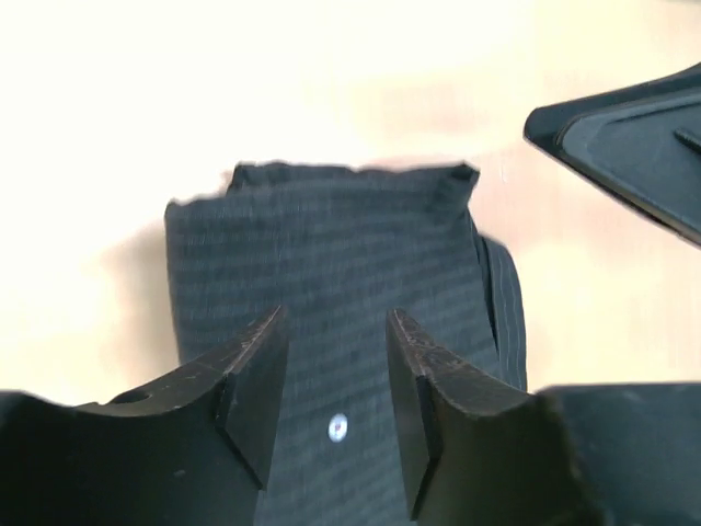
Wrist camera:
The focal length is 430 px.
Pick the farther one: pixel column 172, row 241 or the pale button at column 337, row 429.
the pale button at column 337, row 429

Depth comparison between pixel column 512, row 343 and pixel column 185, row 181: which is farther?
pixel column 512, row 343

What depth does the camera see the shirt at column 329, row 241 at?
24.1 centimeters

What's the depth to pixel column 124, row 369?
22.9 centimeters

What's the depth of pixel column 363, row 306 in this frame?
25.4 centimeters

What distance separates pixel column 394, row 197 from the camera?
26.4 centimeters

